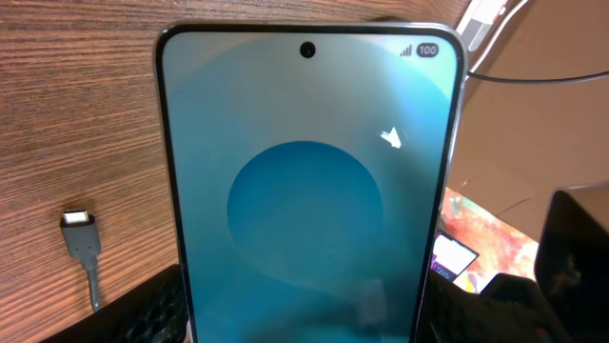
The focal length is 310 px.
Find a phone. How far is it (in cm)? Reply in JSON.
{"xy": [309, 108], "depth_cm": 6.3}
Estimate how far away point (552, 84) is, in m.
0.62
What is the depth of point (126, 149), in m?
0.13
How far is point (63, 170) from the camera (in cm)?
11.4
